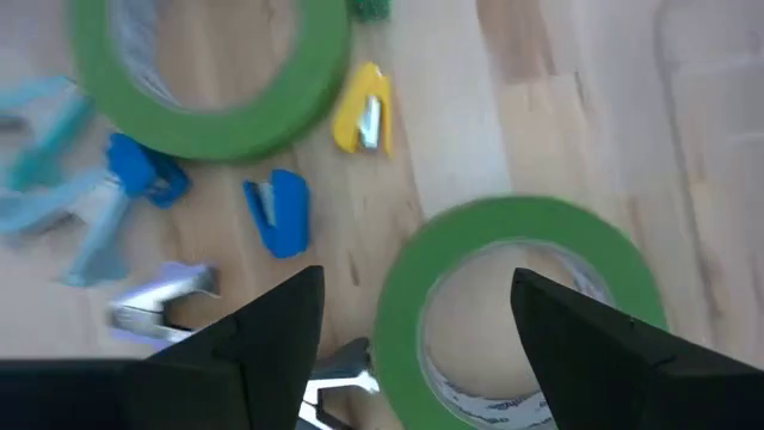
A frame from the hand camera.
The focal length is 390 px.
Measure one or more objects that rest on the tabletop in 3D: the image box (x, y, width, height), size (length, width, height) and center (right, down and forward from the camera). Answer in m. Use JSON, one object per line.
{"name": "yellow mini stapler", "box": [333, 62, 60, 94], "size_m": [0.037, 0.023, 0.017], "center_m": [-0.008, -0.046, 0.175]}

